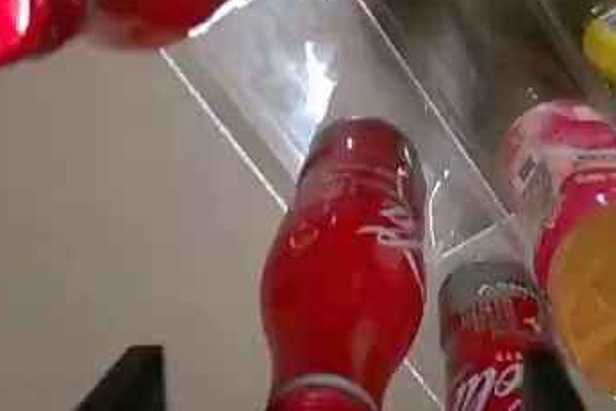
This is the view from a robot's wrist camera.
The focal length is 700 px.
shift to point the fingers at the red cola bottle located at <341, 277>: 0.004 m left, then 0.007 m up
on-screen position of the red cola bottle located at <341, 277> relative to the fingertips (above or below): above
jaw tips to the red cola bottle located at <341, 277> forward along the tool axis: 0.040 m
